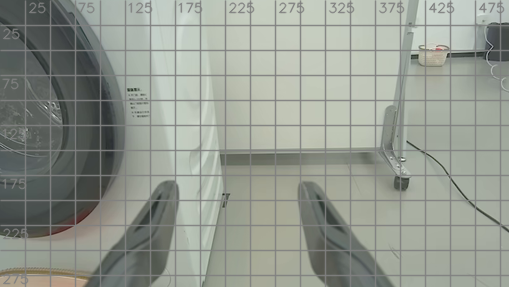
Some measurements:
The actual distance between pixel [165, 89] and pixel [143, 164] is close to 5 in.
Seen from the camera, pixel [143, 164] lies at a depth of 19 in.
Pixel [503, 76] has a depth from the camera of 91 in.
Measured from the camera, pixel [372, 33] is 40 in away.
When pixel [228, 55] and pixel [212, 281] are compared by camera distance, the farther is pixel [228, 55].
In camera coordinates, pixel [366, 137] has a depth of 45 in.
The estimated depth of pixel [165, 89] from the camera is 18 in.
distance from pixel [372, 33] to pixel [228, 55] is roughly 18 in
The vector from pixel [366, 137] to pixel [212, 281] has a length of 30 in.
